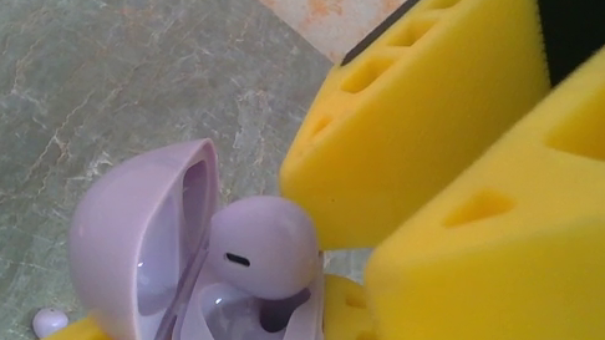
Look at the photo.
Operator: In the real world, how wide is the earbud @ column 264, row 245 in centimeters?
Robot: 1.7 centimeters
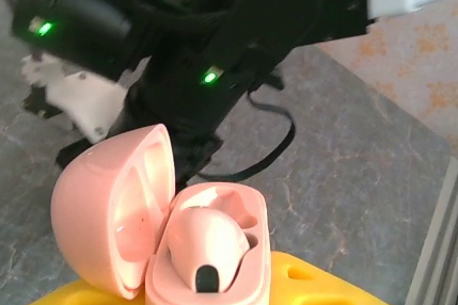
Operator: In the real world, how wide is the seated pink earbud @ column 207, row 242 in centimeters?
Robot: 1.3 centimeters
